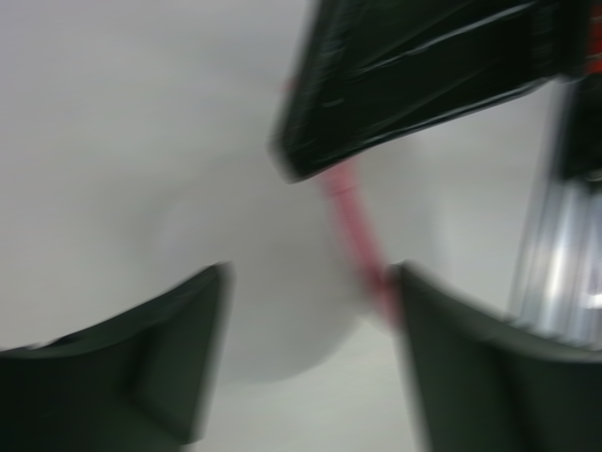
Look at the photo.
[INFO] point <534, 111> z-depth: 39 centimeters
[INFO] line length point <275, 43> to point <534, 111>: 29 centimeters
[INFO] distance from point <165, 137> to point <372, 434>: 33 centimeters
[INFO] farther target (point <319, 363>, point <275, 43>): Point <275, 43>
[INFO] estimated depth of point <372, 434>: 32 centimeters
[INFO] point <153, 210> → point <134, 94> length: 12 centimeters
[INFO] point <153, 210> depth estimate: 34 centimeters
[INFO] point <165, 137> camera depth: 35 centimeters
